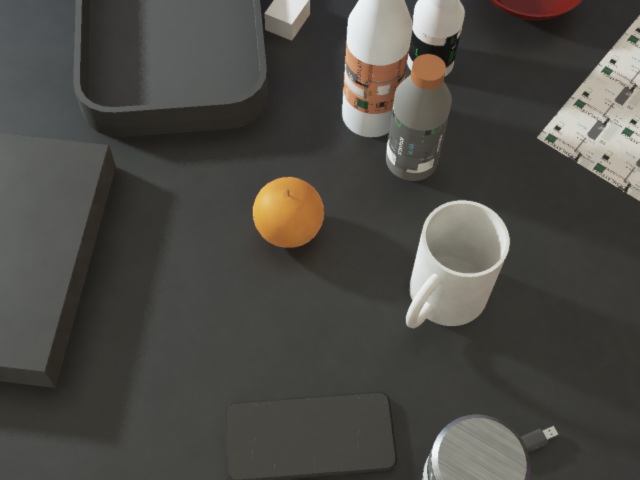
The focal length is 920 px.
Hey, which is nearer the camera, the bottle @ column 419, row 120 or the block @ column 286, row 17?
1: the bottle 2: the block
1
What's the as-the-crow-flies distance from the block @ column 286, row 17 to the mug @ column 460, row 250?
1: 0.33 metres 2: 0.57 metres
1
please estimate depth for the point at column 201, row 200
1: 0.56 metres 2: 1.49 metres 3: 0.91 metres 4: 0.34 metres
3
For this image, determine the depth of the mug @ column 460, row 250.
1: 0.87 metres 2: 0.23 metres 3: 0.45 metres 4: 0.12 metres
1
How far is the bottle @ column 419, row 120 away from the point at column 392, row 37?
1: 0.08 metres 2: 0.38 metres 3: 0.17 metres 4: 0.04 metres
1
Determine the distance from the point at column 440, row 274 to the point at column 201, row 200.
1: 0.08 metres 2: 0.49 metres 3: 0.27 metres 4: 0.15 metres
3
